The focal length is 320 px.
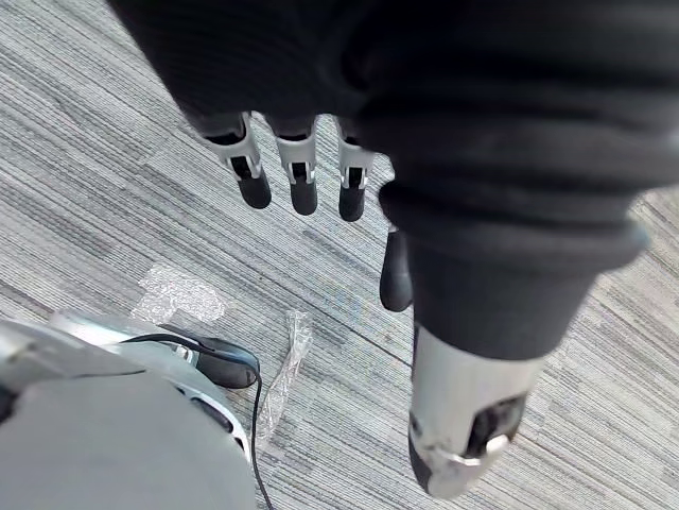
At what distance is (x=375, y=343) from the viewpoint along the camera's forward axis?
23.88 inches

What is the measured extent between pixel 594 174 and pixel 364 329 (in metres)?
0.58

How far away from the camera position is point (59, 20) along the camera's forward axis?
0.53 m

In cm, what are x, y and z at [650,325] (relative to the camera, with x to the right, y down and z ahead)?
(73.3, 14.2, 76.5)

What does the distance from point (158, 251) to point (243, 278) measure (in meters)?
0.14

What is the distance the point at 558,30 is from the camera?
3.8 cm

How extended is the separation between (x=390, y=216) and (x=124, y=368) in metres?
0.24

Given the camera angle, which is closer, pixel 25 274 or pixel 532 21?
pixel 532 21

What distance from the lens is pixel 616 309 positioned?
0.75 meters

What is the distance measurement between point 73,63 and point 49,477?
0.68m

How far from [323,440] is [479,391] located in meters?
0.56

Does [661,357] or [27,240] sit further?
[661,357]

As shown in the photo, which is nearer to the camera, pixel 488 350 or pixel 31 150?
pixel 488 350

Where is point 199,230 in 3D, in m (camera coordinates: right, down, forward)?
(-0.250, -0.062, 0.552)

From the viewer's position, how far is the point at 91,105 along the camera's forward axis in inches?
20.96

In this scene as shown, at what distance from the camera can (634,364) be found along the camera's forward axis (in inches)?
29.16

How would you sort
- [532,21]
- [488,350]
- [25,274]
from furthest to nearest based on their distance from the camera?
[25,274] > [488,350] > [532,21]

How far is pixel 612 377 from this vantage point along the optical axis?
0.72 m

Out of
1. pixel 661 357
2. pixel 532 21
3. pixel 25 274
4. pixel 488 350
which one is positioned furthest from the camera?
pixel 661 357

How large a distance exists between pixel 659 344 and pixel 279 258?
91.8 centimetres

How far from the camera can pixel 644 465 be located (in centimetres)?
71.9

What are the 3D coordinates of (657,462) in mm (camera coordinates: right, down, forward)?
(723, 454, 728)

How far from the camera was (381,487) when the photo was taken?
0.58 meters
